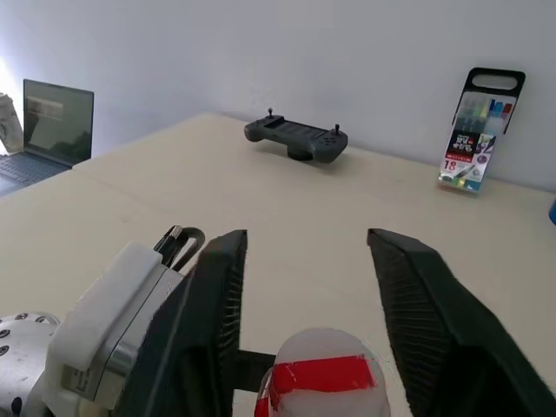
What is the Euclidean distance between the point at 91,119 and the point at 287,361 (cm)? Digits only.

100.9

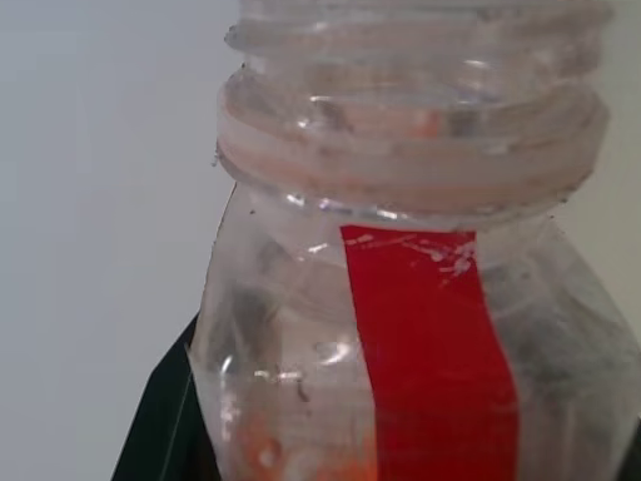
What is the Euclidean distance between the point at 163,417 and the point at 60,169 (cm)? Digits only.

46.8

